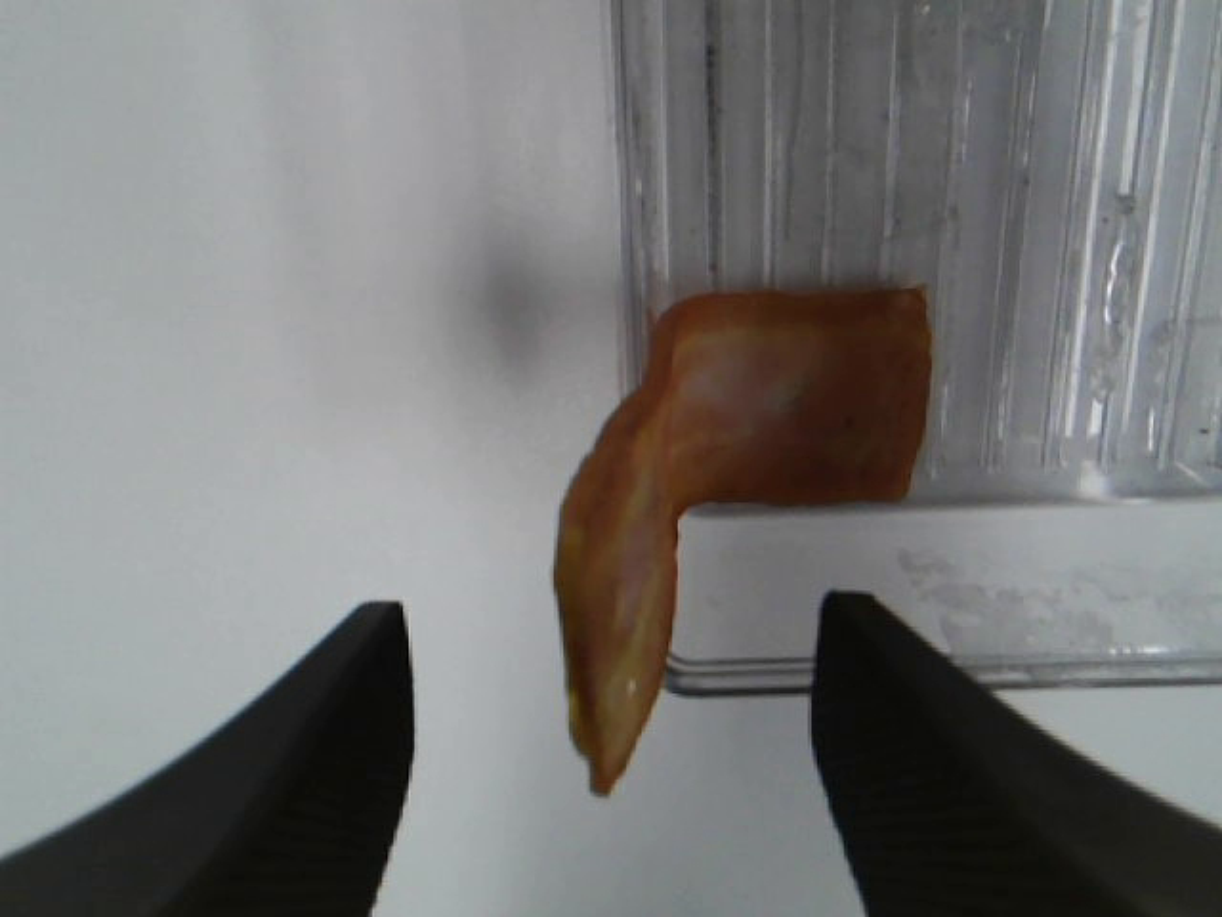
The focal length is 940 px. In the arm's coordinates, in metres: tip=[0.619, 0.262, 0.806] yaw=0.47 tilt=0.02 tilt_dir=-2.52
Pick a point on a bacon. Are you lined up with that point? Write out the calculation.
Bacon: pixel (713, 447)
Going straight down, the gripper lands at: (606, 664)
Error right in the picture ≈ 0.020 m
Error up in the picture ≈ 0.002 m
Picture right, in the arm's axes = (cos(yaw), sin(yaw)) = (cos(0.47), sin(0.47)) = (0.892, 0.453)
Picture up, in the arm's axes = (-sin(yaw), cos(yaw)) = (-0.453, 0.892)
Move = error right × picture right + error up × picture up = 0.020 × (0.892, 0.453) + 0.002 × (-0.453, 0.892) = (0.017, 0.011) m
New position = tip + move = (0.619, 0.262) + (0.017, 0.011) = (0.636, 0.273) m
Distance to move = √(0.017² + 0.011²) = 0.02025 m
Lined up (within 0.02 m)? 0.02025 ≥ 0.02, so no
